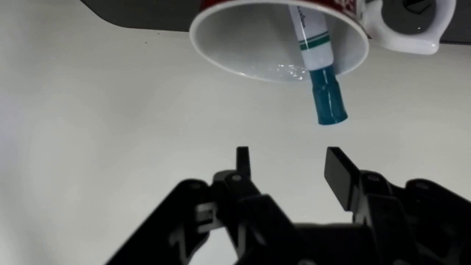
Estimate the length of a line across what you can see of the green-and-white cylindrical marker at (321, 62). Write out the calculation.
True size ≈ 1.5 cm
Endpoints: (306, 66), (333, 59)
Size in pixels = √((333 - 306)² + (66 - 59)²) = 28 px
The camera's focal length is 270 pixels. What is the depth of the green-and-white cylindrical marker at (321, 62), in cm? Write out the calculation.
Distance from the camera = focal length · true size / size in pixels = 270 · 1.5 / 28 = 14.5 cm
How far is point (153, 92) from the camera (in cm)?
45.0
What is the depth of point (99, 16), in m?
0.320
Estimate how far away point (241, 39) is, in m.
0.160
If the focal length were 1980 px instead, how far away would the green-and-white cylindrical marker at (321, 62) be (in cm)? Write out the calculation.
Distance from the camera = focal length · true size / size in pixels = 1980 · 1.5 / 28 = 106.1 cm
